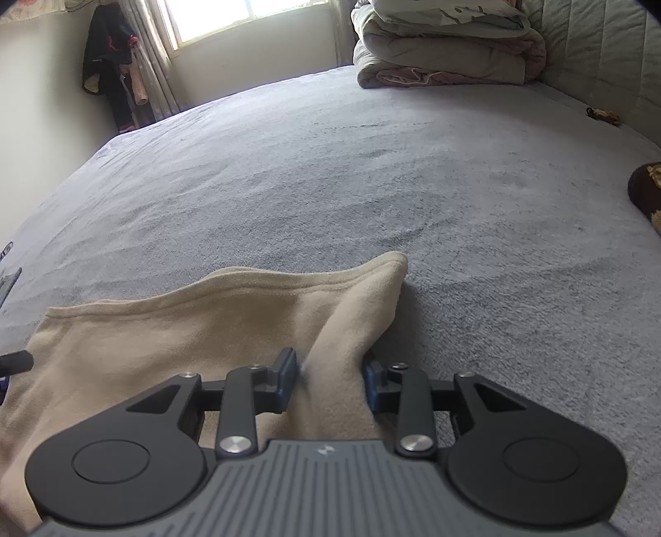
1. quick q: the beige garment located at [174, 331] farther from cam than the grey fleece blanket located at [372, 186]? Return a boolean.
false
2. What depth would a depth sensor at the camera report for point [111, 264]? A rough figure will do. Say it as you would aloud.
thirty centimetres
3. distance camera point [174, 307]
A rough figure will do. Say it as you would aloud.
nineteen centimetres
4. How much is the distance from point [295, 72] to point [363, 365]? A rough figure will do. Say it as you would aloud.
two hundred forty-nine centimetres
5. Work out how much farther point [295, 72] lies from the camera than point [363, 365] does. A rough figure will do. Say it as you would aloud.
one hundred eighty-five centimetres
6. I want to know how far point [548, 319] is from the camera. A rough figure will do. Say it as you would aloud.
fifteen centimetres
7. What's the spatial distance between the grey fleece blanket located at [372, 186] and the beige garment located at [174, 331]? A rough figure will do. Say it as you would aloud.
twenty-two centimetres
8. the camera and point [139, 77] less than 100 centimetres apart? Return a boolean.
false
